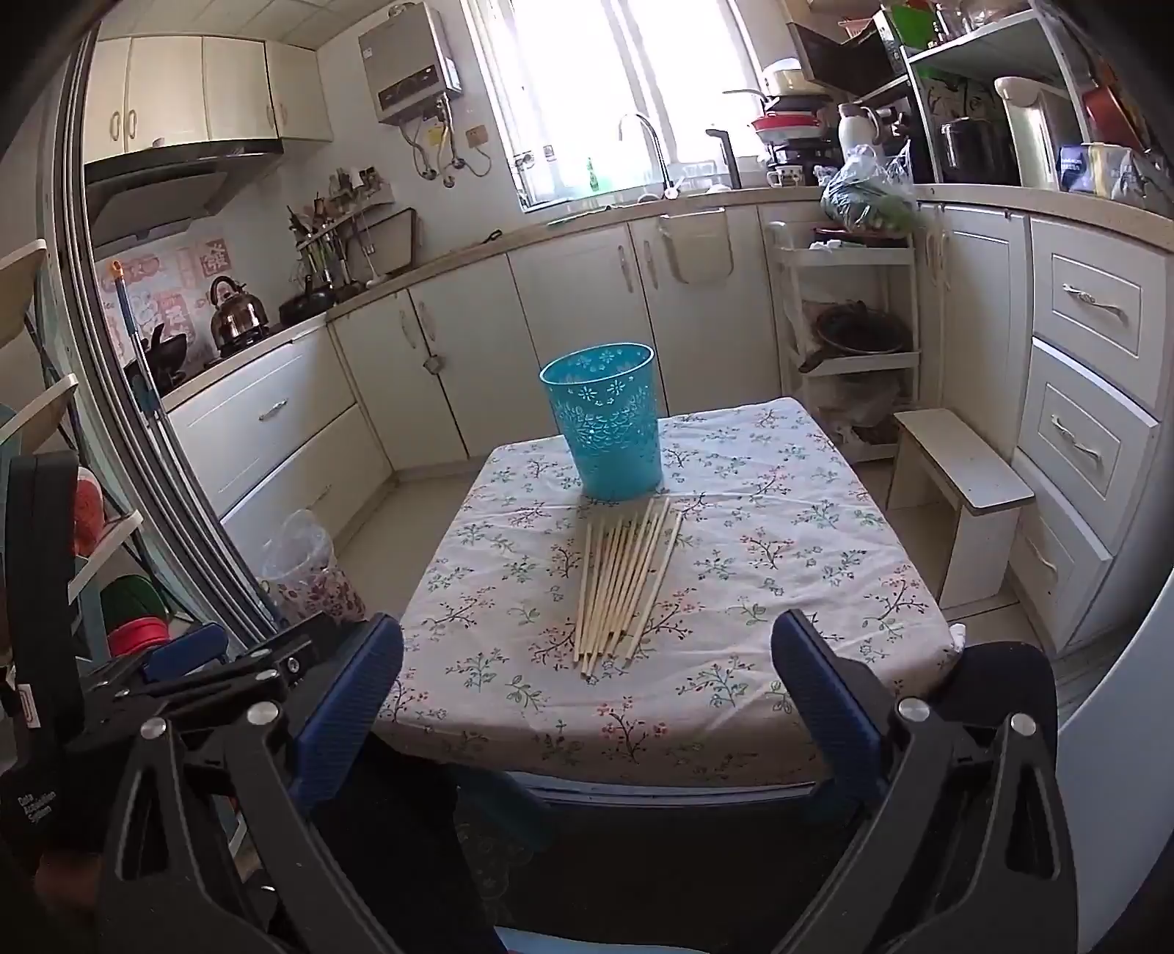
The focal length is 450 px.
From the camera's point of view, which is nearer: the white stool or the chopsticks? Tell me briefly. The chopsticks, it seems.
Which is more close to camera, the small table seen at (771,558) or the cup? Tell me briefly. That would be the small table.
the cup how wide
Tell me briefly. It measures about 10.7 cm.
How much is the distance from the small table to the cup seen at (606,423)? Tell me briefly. Just about 21.6 cm.
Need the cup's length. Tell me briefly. close to 19.6 cm
